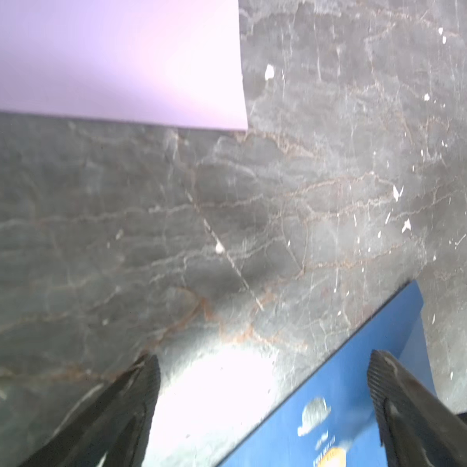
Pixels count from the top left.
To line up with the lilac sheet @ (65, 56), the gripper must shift left.
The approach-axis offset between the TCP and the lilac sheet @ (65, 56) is 3.1cm.
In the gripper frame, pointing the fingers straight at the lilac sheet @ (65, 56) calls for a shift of 6.2cm left and 9.5cm up.
